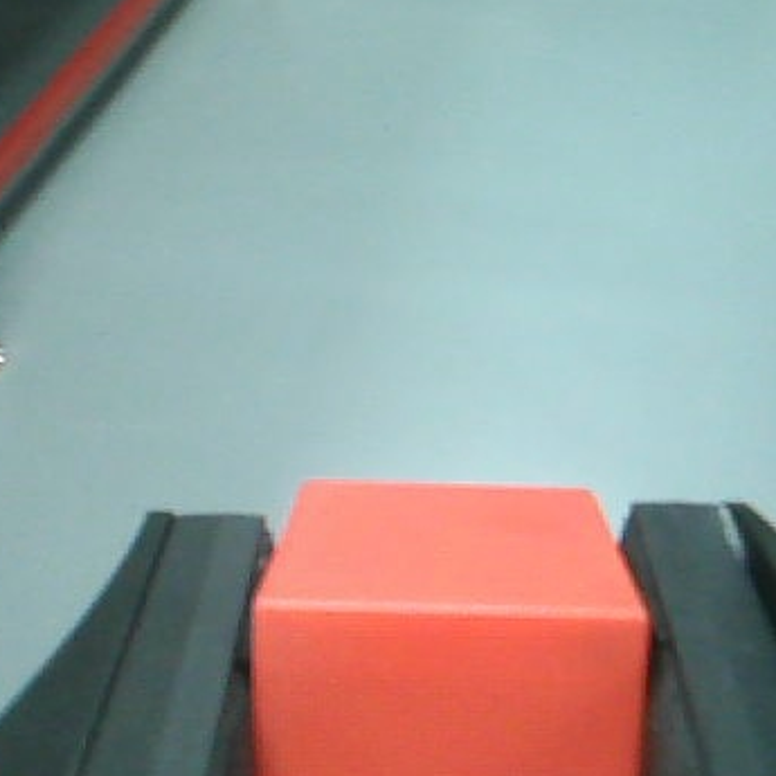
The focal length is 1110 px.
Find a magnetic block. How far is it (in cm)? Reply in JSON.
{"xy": [450, 680], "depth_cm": 9.7}
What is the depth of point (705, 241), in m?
1.780
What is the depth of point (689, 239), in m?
1.787
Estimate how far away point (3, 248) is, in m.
1.818
